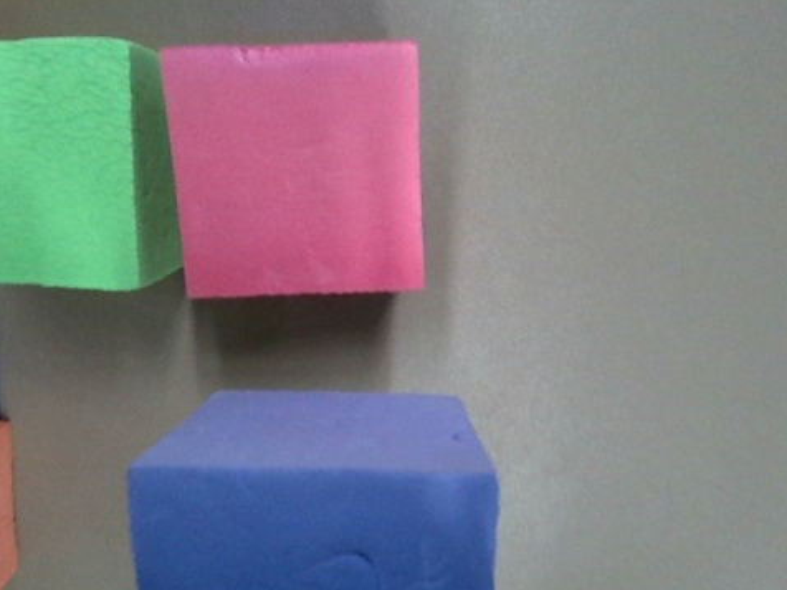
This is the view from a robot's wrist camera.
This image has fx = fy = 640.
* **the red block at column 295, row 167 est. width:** 5.8 cm.
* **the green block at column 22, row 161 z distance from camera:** 15.0 cm.
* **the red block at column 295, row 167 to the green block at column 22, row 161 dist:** 6.5 cm.
